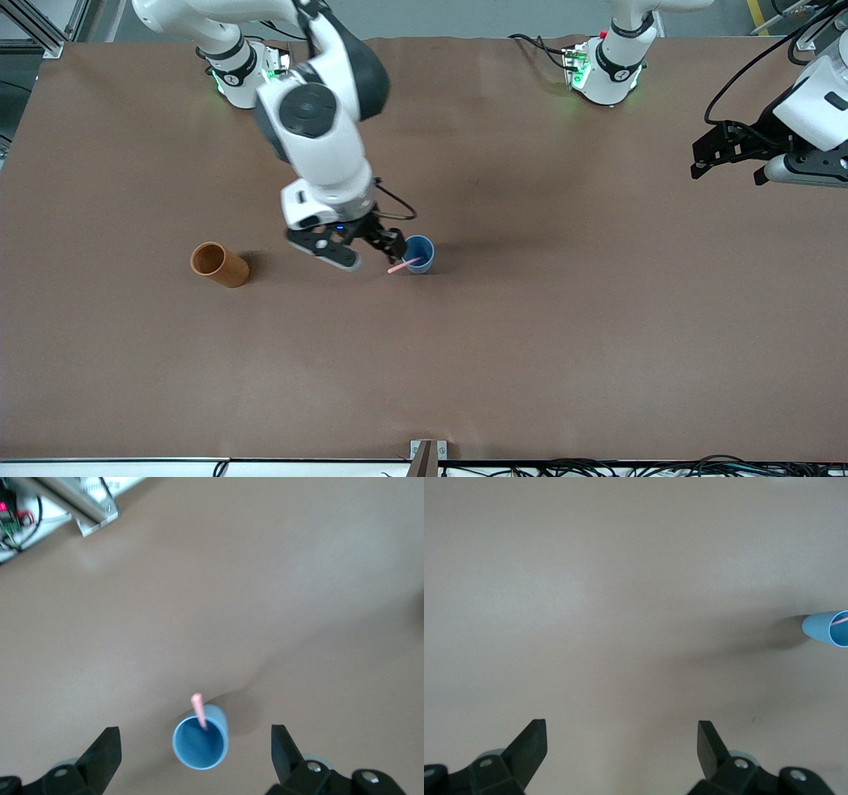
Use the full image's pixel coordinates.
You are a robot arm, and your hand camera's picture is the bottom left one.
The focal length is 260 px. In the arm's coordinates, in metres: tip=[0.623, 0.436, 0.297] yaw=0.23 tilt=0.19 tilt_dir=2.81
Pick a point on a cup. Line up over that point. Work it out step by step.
Cup: pixel (201, 746)
Where the gripper would land: (233, 667)
Offset right in the picture ≈ -0.049 m
Offset up in the picture ≈ -0.120 m
Picture right, in the arm's axes = (cos(yaw), sin(yaw)) = (cos(0.23), sin(0.23)) = (0.974, 0.228)
Picture up, in the arm's axes = (-sin(yaw), cos(yaw)) = (-0.228, 0.974)
Move = offset right · picture right + offset up · picture up = -0.049 · (0.974, 0.228) + (-0.120) · (-0.228, 0.974) = (-0.020, -0.128) m
New position = tip + move = (0.623, 0.436) + (-0.020, -0.128) = (0.603, 0.308) m
Distance to move = √((-0.020)² + (-0.128)²) = 0.130 m
Already lined up (within 0.02 m)? 0.130 ≥ 0.02, so no
